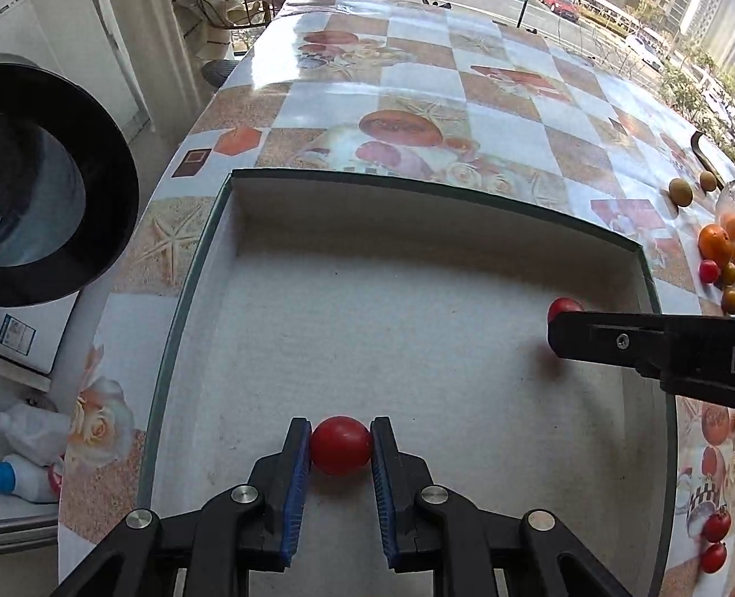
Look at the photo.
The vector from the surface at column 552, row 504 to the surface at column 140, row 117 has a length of 1472 millimetres.
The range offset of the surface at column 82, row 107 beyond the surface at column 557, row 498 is 132 millimetres.
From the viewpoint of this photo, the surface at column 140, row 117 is 971 millimetres away.
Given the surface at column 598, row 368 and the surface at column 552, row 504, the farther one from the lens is the surface at column 598, row 368.
